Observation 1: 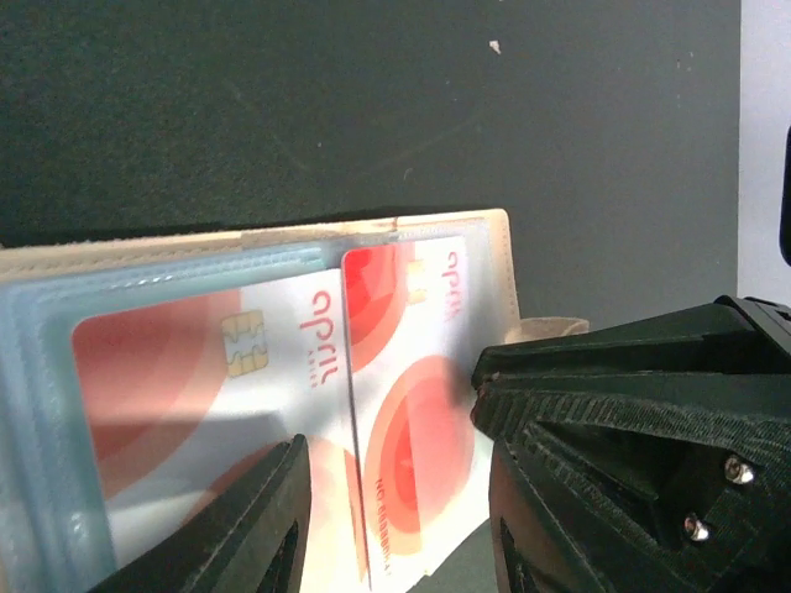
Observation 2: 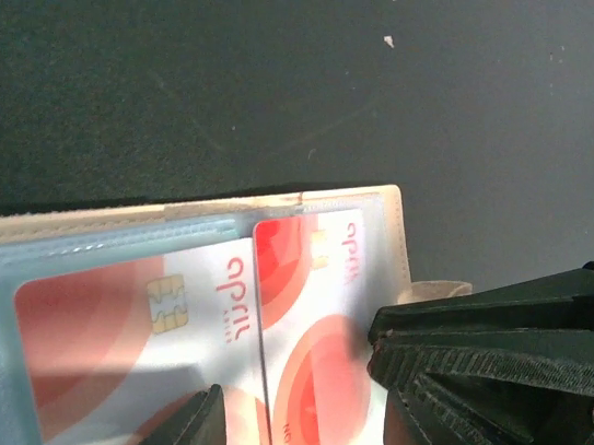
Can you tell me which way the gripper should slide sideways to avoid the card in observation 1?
Right
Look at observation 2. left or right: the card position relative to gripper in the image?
Left
